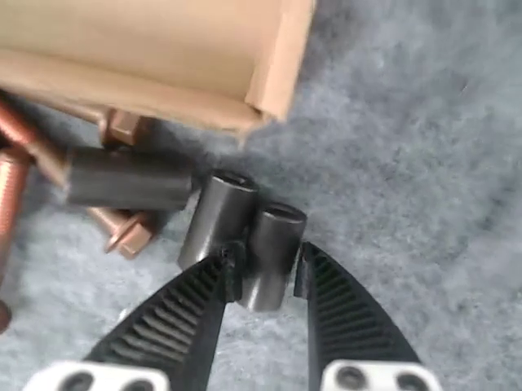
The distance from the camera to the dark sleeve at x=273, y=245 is 12 cm.
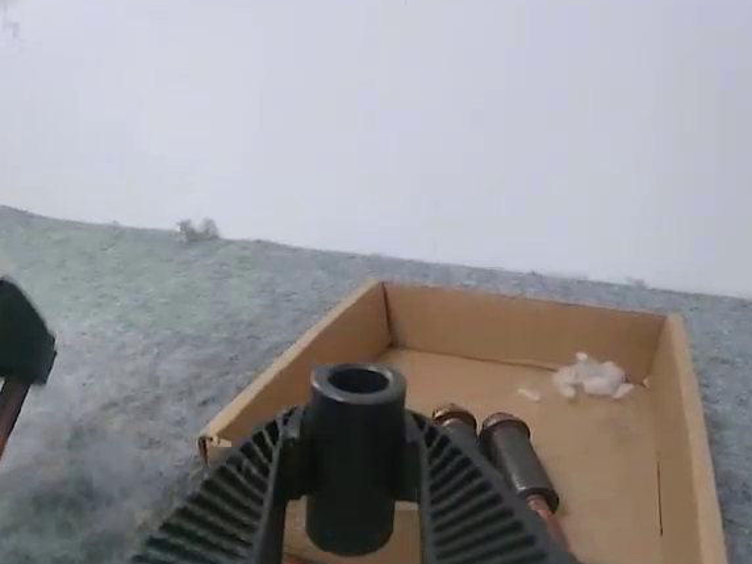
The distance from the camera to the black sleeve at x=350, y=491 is 11 cm.
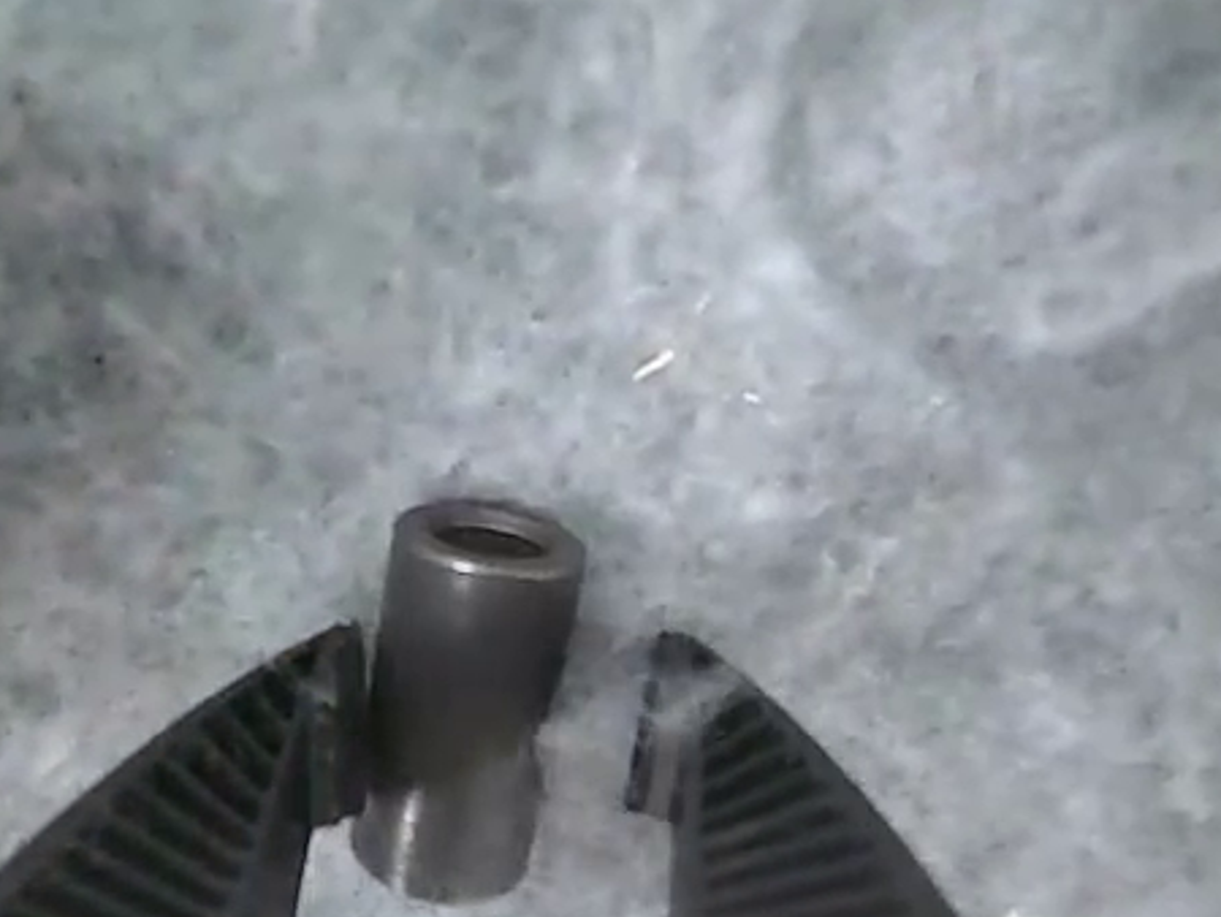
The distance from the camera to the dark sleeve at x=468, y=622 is 11 cm.
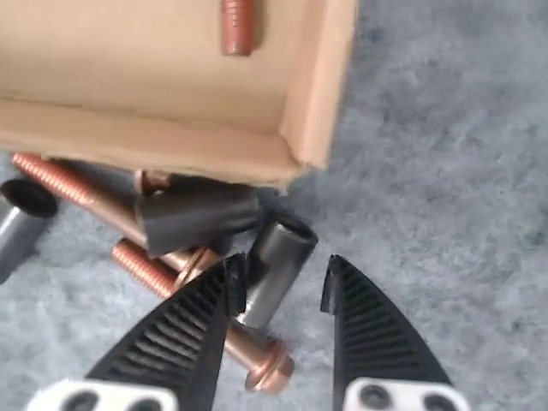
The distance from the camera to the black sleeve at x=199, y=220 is 11 cm.
